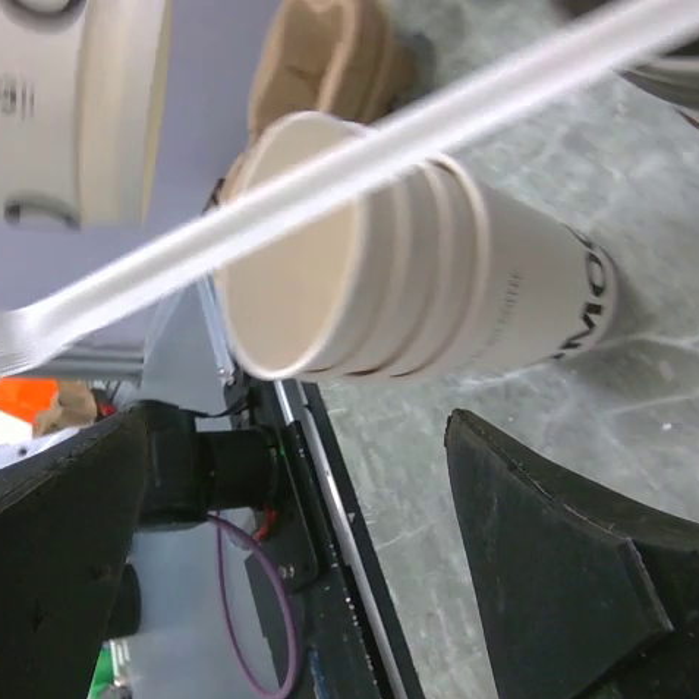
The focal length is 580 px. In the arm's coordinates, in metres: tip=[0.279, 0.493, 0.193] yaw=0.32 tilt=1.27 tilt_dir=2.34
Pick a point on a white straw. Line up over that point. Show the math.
White straw: pixel (611, 37)
Spot straight below the gripper: (639, 428)
Gap right in the image ~ 0.082 m (as if seen from straight overhead; perspective puts the point's pixel left of the landing spot)
Gap up in the image ~ 0.063 m
Image right, in the arm's axes = (cos(yaw), sin(yaw)) = (cos(0.32), sin(0.32)) = (0.949, 0.315)
Image up, in the arm's axes = (-sin(yaw), cos(yaw)) = (-0.315, 0.949)
Move = gap right * image right + gap up * image up = 0.082 * (0.949, 0.315) + 0.063 * (-0.315, 0.949) = (0.058, 0.086) m
Target = tip + move = (0.279, 0.493) + (0.058, 0.086) = (0.337, 0.579) m
Length of the move = sqrt(0.058**2 + 0.086**2) = 0.104 m
Lined up before moving (within 0.02 m)? 0.104 >= 0.02, so no
